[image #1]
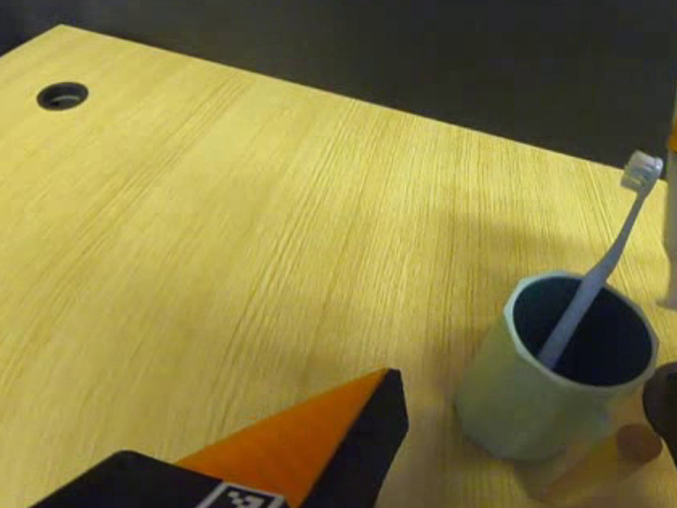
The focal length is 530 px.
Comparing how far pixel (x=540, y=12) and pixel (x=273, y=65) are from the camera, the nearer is pixel (x=540, y=12).
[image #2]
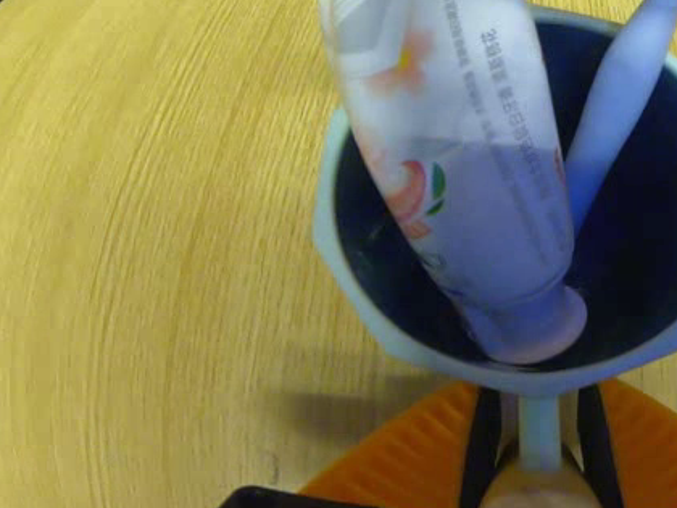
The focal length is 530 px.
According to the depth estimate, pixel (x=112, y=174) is 24 cm from the camera.
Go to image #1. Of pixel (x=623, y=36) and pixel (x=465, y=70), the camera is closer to pixel (x=623, y=36).
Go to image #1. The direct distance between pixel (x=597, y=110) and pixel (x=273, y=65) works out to 34 cm.
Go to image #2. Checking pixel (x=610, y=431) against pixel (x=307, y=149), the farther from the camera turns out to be pixel (x=307, y=149).
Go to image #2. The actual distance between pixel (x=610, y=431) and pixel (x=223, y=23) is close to 27 cm.
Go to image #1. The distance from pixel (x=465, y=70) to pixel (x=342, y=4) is 14 cm.
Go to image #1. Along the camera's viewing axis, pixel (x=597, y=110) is 44 cm out.
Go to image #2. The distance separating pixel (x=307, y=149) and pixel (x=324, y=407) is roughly 11 cm.
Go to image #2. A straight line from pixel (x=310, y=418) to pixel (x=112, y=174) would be 15 cm long.
